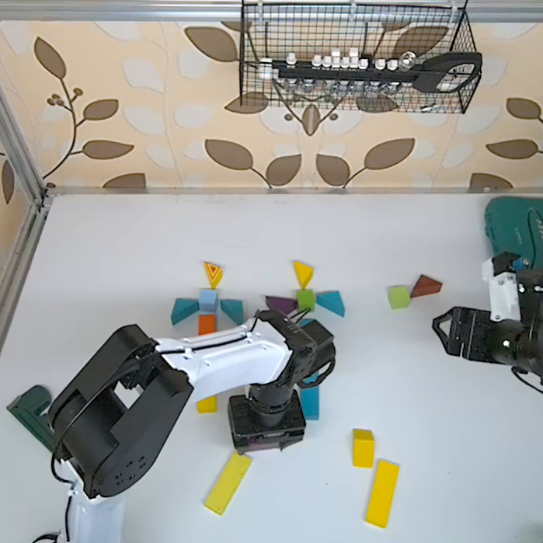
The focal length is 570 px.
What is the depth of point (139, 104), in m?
1.10
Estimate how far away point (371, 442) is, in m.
0.88
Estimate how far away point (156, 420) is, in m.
0.49
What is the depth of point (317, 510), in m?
0.82
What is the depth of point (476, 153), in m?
1.19
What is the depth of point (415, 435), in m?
0.89
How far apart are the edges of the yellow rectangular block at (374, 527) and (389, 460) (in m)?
0.10
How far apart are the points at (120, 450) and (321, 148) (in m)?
0.82
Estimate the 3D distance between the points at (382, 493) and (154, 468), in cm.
44.0
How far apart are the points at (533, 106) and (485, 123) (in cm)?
9.1
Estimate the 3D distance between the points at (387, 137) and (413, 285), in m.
0.32
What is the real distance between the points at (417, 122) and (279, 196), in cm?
32.3
